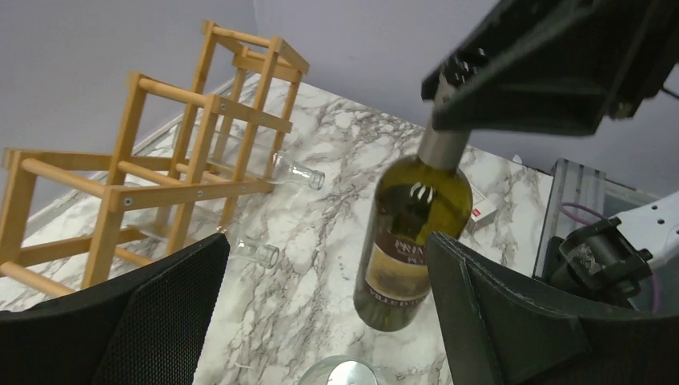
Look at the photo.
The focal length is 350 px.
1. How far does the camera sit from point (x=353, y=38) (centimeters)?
Approximately 75.2 centimeters
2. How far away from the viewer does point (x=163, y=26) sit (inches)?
Approximately 24.8 inches
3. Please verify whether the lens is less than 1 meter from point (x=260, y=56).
Yes
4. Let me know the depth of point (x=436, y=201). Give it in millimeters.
Approximately 228 millimeters
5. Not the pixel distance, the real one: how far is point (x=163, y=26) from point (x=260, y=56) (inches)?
Approximately 8.2 inches
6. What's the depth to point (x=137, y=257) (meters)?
Approximately 0.420 meters
